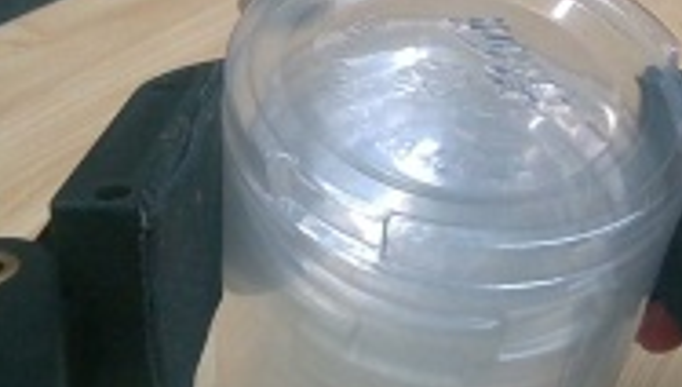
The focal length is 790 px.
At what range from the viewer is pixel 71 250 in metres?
0.07

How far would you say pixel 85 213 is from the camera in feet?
0.24

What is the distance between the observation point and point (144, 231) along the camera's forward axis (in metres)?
0.07

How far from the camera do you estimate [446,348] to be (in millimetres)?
85

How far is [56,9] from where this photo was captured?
410 mm

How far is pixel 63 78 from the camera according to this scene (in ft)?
1.23

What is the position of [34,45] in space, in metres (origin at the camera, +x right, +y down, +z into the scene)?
(-0.151, -0.073, 0.389)

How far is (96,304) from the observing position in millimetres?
77

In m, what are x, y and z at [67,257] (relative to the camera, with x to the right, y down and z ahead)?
(-0.025, 0.006, 0.075)

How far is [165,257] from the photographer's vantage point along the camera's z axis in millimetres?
78

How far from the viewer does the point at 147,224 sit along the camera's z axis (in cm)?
7.4

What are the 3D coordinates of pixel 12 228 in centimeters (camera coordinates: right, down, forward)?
(-12.7, 1.3, 31.4)
